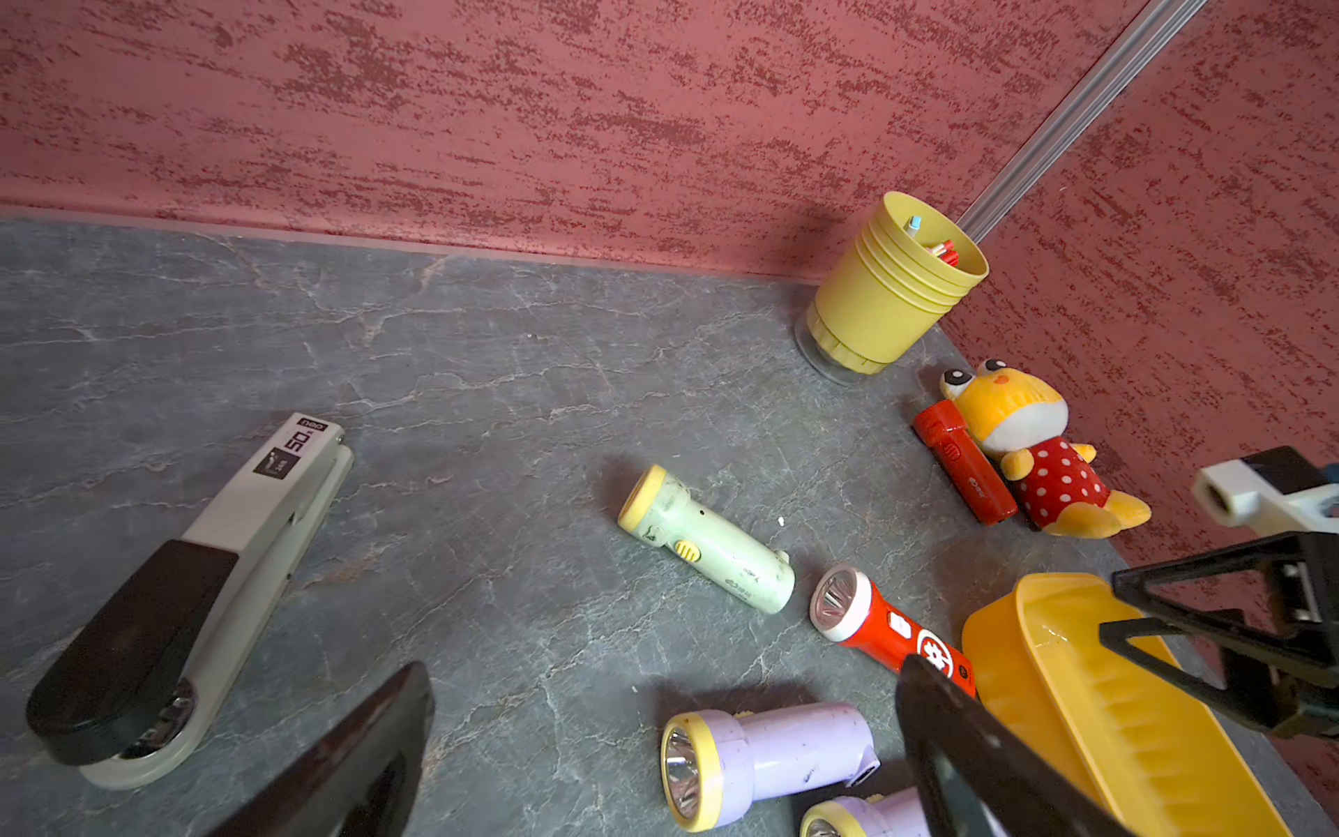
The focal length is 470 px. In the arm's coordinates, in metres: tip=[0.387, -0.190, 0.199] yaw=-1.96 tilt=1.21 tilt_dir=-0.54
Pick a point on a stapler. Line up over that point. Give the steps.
Stapler: pixel (127, 699)
Going straight down, the gripper lands at: (522, 779)
Error right in the picture ≈ -0.140 m
Error up in the picture ≈ 0.011 m
Picture right, in the arm's axes = (cos(yaw), sin(yaw)) = (cos(-1.96), sin(-1.96)) = (-0.379, -0.925)
Picture up, in the arm's axes = (-sin(yaw), cos(yaw)) = (0.925, -0.379)
Move = error right · picture right + error up · picture up = -0.140 · (-0.379, -0.925) + 0.011 · (0.925, -0.379) = (0.063, 0.125) m
New position = tip + move = (0.387, -0.190) + (0.063, 0.125) = (0.450, -0.065) m
Distance to move = √(0.063² + 0.125²) = 0.140 m
Already lined up (within 0.02 m)? 0.140 ≥ 0.02, so no
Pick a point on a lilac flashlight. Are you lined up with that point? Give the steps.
Lilac flashlight: pixel (732, 759)
Going straight down, the gripper lands at: (522, 779)
Error right in the picture ≈ 0.091 m
Error up in the picture ≈ 0.006 m
Picture right, in the arm's axes = (cos(yaw), sin(yaw)) = (cos(-1.96), sin(-1.96)) = (-0.379, -0.925)
Picture up, in the arm's axes = (-sin(yaw), cos(yaw)) = (0.925, -0.379)
Move = error right · picture right + error up · picture up = 0.091 · (-0.379, -0.925) + 0.006 · (0.925, -0.379) = (-0.029, -0.086) m
New position = tip + move = (0.387, -0.190) + (-0.029, -0.086) = (0.358, -0.276) m
Distance to move = √((-0.029)² + (-0.086)²) = 0.091 m
Lined up (within 0.02 m)? 0.091 ≥ 0.02, so no
